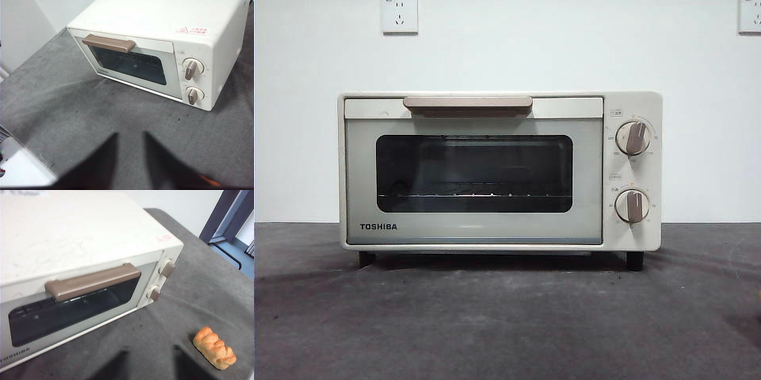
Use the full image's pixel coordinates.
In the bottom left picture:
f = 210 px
Of the bench at <186, 306> and the bread at <214, 348>, nearest the camera position is the bread.
The segment joining the bench at <186, 306> and the bread at <214, 348> has a length of 6.6 in.
Edge to edge, the bread at <214, 348> spans 2.3 in.
